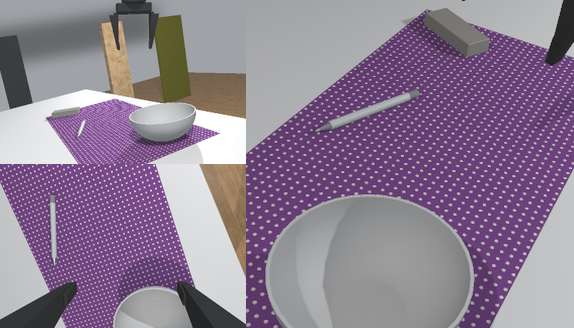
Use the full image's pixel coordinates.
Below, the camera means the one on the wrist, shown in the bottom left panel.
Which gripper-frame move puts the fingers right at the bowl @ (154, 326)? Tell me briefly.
It's 4.5 cm right, 19.6 cm down and 19.1 cm forward.

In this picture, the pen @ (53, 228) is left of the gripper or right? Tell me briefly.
For the pen @ (53, 228), it's left.

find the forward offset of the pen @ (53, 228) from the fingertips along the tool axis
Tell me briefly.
The pen @ (53, 228): 23.6 cm.

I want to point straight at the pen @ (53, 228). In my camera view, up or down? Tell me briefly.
Up in the wrist-cam view.

